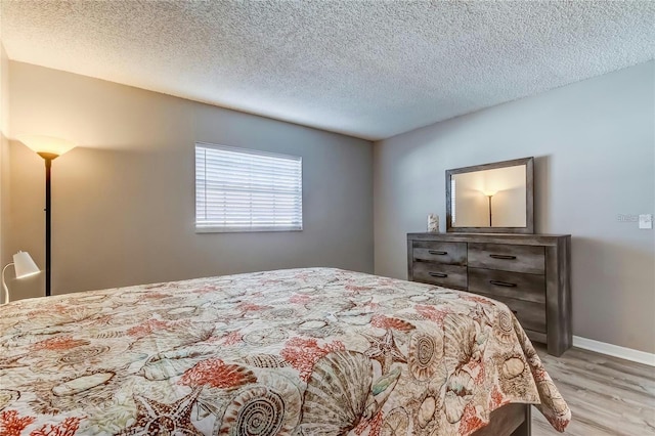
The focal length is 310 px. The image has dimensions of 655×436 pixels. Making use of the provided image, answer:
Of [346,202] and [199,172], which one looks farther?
[346,202]

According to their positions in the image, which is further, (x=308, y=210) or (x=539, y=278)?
(x=308, y=210)

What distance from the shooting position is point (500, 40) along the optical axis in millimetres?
2170

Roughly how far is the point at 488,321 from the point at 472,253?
1.93 m

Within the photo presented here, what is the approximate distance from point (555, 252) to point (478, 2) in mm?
1962

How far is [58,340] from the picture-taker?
1000 millimetres

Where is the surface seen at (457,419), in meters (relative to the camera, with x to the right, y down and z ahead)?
(0.46, 0.70, 1.09)

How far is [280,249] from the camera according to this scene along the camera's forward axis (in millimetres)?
3773

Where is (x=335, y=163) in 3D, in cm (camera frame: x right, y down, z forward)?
(11, -76, 432)

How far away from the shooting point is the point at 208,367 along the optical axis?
30.4 inches

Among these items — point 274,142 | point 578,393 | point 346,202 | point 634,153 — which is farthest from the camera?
point 346,202

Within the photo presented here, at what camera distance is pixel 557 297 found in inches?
100

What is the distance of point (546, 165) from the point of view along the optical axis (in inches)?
119

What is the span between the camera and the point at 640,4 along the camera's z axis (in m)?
1.82

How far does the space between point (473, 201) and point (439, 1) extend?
229 centimetres

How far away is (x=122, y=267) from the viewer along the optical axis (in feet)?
9.25

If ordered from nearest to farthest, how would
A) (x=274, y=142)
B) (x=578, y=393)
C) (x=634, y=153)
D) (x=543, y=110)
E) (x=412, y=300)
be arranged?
1. (x=412, y=300)
2. (x=578, y=393)
3. (x=634, y=153)
4. (x=543, y=110)
5. (x=274, y=142)

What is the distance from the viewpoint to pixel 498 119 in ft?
11.0

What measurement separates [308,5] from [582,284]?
316cm

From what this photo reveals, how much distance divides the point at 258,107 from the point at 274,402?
3190 mm

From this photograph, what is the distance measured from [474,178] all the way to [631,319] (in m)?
1.82

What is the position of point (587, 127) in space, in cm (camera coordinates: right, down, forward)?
(232, -81, 277)
